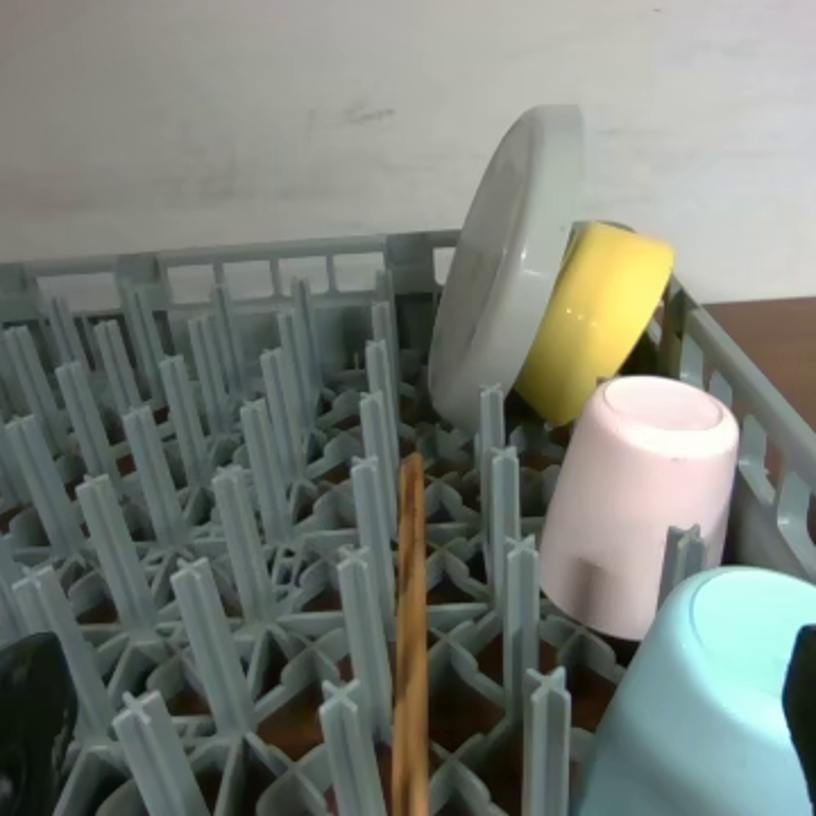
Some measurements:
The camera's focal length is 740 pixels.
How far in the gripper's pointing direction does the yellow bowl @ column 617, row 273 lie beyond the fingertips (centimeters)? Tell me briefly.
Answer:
Roughly 28.5 cm ahead of the tips.
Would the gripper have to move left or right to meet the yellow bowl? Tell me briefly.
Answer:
From what I can see, right.
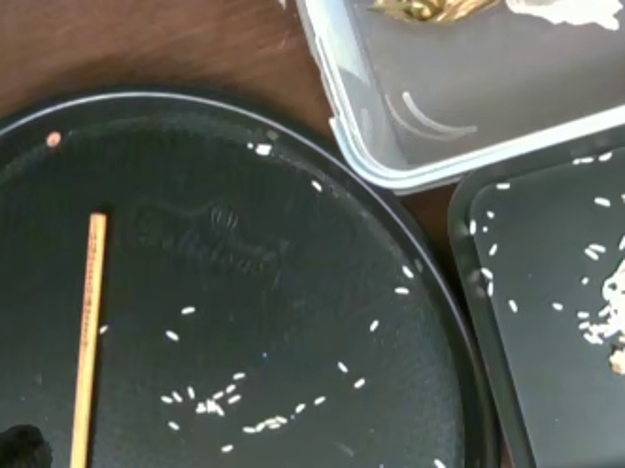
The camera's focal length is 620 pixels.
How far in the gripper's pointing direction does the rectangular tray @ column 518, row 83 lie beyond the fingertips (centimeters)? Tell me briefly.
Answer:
Roughly 21.7 cm ahead of the tips.
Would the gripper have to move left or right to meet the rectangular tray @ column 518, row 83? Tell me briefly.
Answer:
From what I can see, right.
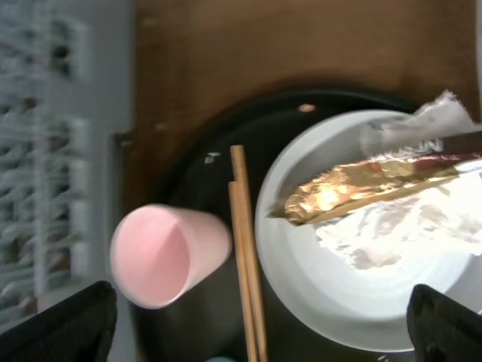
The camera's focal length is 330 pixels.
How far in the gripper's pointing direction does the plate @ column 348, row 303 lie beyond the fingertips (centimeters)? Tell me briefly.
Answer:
Roughly 13.5 cm ahead of the tips.
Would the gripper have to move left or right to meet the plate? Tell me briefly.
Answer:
From what I can see, right.
